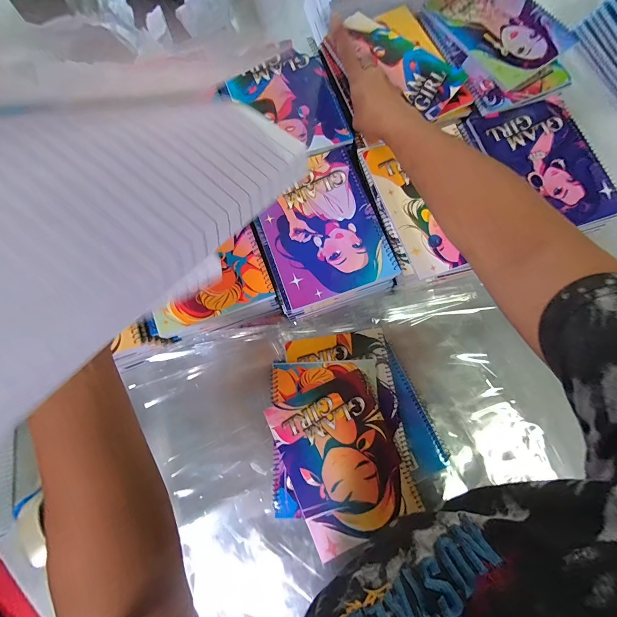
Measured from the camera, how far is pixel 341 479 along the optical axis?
0.410 meters

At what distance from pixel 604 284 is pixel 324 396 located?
31.7 centimetres

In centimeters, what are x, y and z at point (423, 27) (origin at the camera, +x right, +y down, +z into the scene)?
(17.9, -43.7, 48.8)

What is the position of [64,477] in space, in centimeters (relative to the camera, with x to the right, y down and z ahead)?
(-15.0, 10.4, 19.3)

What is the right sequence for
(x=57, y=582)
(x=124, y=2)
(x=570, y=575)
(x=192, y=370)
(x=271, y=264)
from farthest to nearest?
(x=124, y=2), (x=192, y=370), (x=271, y=264), (x=57, y=582), (x=570, y=575)

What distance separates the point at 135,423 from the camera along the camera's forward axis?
236mm

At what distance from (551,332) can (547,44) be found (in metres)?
0.526

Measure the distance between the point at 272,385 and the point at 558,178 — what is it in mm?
487

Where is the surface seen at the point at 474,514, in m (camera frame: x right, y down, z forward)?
(0.135, 0.167, 0.255)

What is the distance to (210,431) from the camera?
1.461 ft

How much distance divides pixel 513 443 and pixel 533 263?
1.067 ft

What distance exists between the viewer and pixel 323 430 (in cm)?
42.2

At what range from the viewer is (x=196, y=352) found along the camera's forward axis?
44.7 cm

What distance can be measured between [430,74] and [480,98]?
3.19 inches

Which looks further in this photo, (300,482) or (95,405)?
(300,482)

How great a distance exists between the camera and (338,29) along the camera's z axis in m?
0.381

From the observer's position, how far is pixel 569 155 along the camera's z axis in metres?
0.439

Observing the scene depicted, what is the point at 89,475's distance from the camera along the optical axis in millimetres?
197

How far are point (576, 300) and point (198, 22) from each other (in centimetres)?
71.7

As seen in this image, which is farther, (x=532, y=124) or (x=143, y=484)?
(x=532, y=124)

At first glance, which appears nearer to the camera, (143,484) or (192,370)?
(143,484)

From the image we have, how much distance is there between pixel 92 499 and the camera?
19.9cm

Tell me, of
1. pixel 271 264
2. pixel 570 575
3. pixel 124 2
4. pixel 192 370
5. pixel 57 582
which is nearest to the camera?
pixel 570 575
